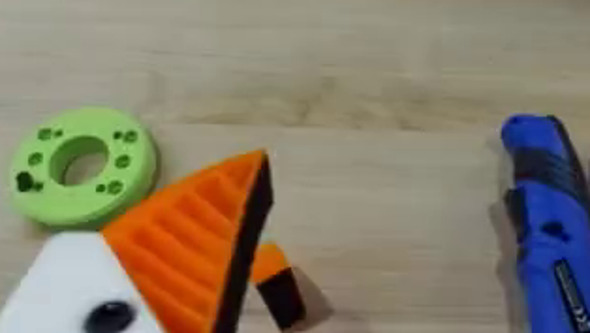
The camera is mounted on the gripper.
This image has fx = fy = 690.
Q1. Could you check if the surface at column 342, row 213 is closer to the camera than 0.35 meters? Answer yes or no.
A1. No

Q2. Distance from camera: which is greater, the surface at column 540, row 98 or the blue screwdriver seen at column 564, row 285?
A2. The surface at column 540, row 98

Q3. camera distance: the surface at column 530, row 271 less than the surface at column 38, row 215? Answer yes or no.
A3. Yes

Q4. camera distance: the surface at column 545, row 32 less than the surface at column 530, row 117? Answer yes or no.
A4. No

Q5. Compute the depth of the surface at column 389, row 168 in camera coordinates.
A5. 0.470 meters

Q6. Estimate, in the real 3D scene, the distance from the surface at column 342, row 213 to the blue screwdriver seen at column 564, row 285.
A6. 0.152 meters

